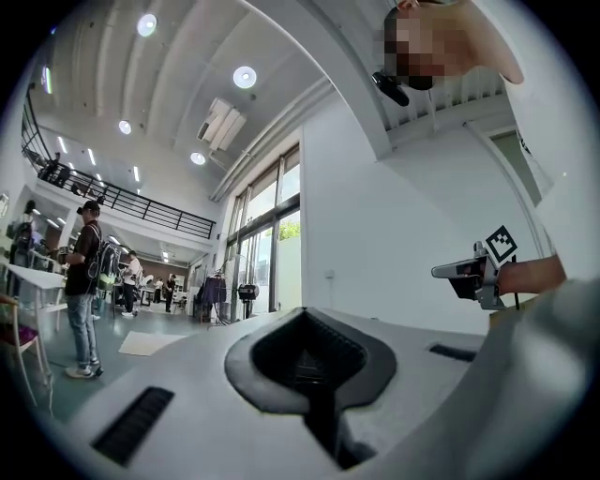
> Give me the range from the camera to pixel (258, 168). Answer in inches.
161.7 in.
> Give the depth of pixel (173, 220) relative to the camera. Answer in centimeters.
420.7 cm.
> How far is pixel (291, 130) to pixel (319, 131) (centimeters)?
121.9 cm.
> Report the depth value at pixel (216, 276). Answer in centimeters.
345.8 cm.
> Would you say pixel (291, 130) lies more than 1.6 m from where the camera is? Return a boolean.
True
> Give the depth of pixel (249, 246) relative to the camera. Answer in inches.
136.0 in.
